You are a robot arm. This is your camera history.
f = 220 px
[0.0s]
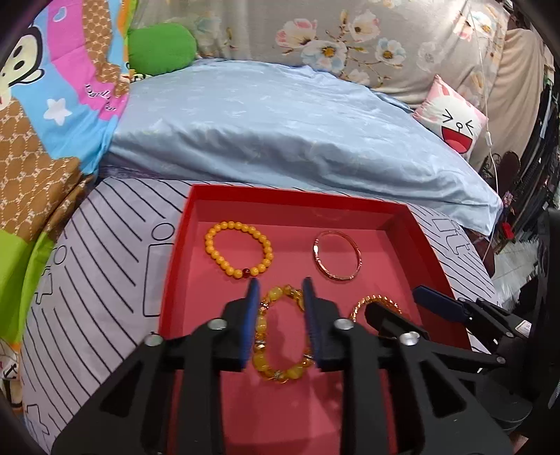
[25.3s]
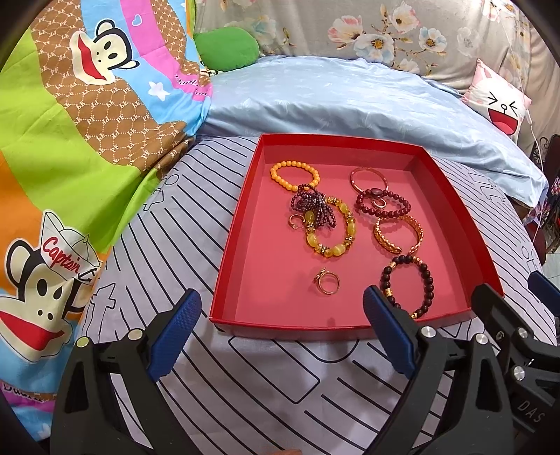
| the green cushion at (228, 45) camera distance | 701 millimetres |
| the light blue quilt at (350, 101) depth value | 406 millimetres |
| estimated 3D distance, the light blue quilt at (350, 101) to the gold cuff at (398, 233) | 347 millimetres |
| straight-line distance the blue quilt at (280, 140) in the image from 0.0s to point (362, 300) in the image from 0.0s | 257 millimetres |
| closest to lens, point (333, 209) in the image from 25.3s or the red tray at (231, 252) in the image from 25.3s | the red tray at (231, 252) in the image from 25.3s |
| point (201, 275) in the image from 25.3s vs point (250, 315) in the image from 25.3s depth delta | 27 millimetres |
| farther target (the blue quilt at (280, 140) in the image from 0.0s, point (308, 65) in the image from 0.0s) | point (308, 65) in the image from 0.0s |
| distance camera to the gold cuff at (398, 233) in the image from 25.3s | 214 millimetres |
